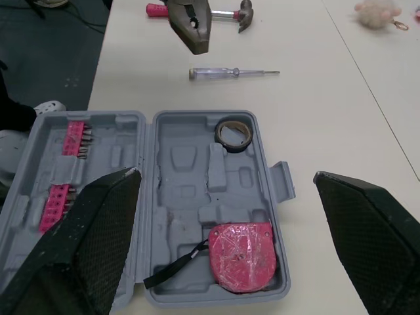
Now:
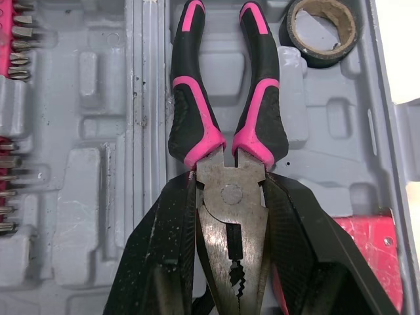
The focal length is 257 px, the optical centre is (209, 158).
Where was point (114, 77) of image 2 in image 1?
[129, 158]
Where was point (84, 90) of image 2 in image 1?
[113, 163]
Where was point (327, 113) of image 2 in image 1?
[240, 175]
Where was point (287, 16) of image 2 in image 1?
[216, 129]
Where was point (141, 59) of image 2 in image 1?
[143, 149]
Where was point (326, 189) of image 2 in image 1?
[235, 209]
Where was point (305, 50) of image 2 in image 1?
[225, 144]
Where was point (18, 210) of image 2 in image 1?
hidden
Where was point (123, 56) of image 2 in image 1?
[134, 148]
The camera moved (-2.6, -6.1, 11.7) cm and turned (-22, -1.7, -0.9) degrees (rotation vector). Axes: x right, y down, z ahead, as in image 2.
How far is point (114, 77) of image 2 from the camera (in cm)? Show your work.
Match in image 1: (129, 158)
Lens distortion: small
With the camera's turn undone = (129, 158) rotated by (22, 1.7, 0.9) degrees = (132, 53)
Disparity in y = 53 - 77 = -24 px
Pixels from centre = 53 - 158 = -105 px
Depth = (focal length × move down - pixels from centre × move ahead) / disparity = (257 × (-6.1) - (-105) × 11.7) / (-24) = (-1567.7 - (-1228.5)) / (-24) = -339.2 / (-24) = 14.1 cm
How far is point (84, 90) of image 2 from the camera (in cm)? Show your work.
Match in image 1: (113, 163)
Lens distortion: small
With the camera's turn undone = (113, 163) rotated by (22, 1.7, 0.9) degrees = (116, 59)
Disparity in x = 116 - 84 = 32 px
Pixels from centre = 116 - 209 = -93 px
Depth = (focal length × move right - pixels from centre × move ahead) / disparity = (257 × (-2.6) - (-93) × 11.7) / 32 = (-668.2 - (-1088.1)) / 32 = 419.9 / 32 = 13.1 cm
